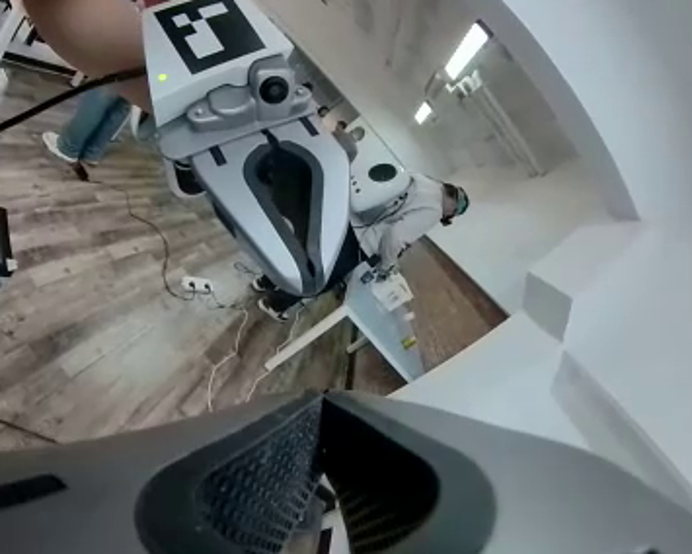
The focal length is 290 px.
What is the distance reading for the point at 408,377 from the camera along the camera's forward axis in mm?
1693

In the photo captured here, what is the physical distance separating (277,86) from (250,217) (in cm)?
8.2

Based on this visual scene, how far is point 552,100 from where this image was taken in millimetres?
1018

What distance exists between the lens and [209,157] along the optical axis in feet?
0.503

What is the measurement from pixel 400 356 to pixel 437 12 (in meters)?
3.912

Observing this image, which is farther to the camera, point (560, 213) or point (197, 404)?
point (560, 213)

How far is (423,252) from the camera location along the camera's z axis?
376.6cm

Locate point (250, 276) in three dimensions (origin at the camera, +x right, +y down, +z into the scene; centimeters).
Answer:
(-77.8, -0.3, 232.2)

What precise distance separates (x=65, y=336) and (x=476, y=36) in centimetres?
331.6

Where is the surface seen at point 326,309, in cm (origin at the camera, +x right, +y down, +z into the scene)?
(-20.8, 35.0, 317.1)

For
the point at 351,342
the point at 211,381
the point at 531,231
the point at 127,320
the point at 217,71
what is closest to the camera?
the point at 217,71

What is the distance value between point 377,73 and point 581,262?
225.98 inches

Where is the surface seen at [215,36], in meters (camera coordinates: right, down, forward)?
(-0.076, -0.143, 0.133)

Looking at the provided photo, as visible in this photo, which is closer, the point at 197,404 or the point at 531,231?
the point at 197,404

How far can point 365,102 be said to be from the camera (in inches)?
210.22

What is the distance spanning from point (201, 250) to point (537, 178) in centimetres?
320.7

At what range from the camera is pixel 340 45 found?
499.8 centimetres

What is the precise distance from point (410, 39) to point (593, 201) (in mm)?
3932

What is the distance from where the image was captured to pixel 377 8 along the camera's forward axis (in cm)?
371.1

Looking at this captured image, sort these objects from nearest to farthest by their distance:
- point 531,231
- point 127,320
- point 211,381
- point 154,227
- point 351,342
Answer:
1. point 127,320
2. point 211,381
3. point 154,227
4. point 531,231
5. point 351,342

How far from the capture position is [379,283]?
2.057m

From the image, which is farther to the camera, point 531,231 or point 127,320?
point 531,231

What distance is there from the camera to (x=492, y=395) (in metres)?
1.157
